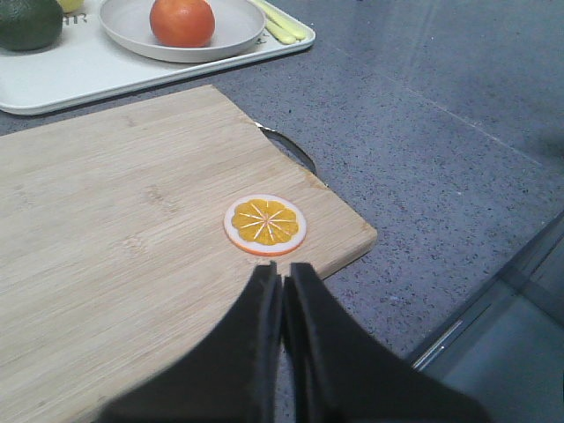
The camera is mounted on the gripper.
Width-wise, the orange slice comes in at 2.3 in.
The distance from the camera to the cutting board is 11.3 in.
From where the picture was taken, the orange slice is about 11.8 in away.
